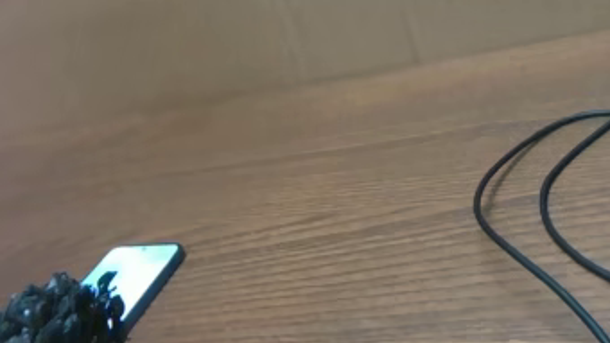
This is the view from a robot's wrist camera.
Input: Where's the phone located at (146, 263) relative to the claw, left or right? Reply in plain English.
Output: Left, judging by the image.
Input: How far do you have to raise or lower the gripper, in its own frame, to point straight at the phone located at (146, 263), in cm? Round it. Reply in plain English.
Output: It's 23 centimetres down.
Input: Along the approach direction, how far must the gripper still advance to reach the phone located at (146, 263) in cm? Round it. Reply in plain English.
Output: 28 centimetres in the pointing direction.
